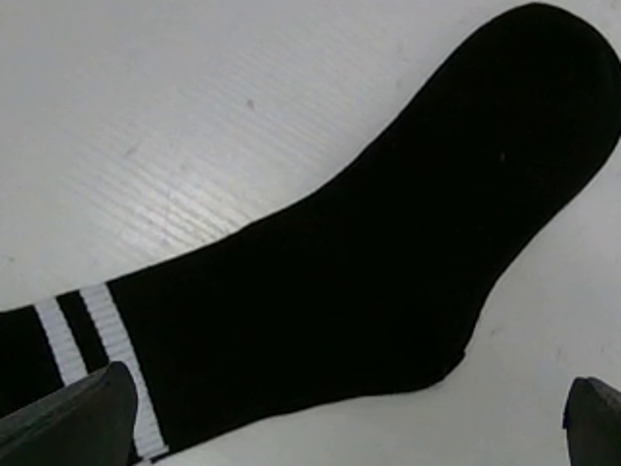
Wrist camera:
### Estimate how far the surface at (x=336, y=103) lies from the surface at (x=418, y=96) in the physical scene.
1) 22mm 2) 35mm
2

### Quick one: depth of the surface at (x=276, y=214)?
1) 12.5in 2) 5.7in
1

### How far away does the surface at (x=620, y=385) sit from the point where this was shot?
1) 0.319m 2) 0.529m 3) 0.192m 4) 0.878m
1

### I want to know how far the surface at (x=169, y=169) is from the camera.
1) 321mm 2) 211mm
1

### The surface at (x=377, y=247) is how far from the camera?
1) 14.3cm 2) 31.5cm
2

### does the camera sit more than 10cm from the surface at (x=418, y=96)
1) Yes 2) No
1

